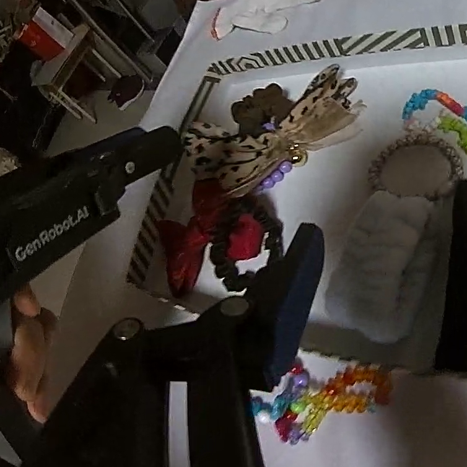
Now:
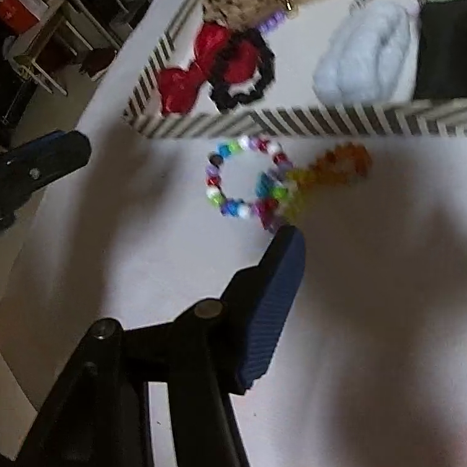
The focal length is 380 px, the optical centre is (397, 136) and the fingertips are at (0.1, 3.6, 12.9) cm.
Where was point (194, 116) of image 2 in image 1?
[200, 293]
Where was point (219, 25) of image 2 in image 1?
[215, 185]
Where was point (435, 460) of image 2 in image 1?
out of view
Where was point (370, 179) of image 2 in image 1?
[390, 405]
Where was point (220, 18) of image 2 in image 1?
[214, 179]
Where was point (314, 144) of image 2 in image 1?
[329, 358]
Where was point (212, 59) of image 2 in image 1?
[211, 226]
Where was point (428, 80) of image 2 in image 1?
[459, 329]
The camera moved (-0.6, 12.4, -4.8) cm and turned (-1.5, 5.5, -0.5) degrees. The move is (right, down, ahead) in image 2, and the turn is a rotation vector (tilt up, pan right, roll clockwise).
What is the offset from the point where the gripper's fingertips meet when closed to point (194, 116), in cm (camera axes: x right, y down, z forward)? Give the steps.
In image 1: (200, 293)
Lens distortion: too large to triangulate
Depth ≈ 24.1 cm
Right of the camera ≈ -14.3 cm
Down from the camera ≈ -1.4 cm
From the fingertips = (right, down, depth) - fingertips = (-14.3, -1.4, 24.1) - (0.1, 3.6, 12.9) = (-14.4, -5.0, 11.2) cm
If I closed now, would that point be between the fingertips? no
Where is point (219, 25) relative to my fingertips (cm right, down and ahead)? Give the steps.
In image 1: (215, 185)
Lens distortion: too large to triangulate
Depth ≈ 29.9 cm
Right of the camera ≈ -15.7 cm
Down from the camera ≈ -9.8 cm
From the fingertips = (right, down, depth) - fingertips = (-15.7, -9.8, 29.9) - (0.1, 3.6, 12.9) = (-15.8, -13.4, 17.0) cm
If I closed now, would that point be between the fingertips? no
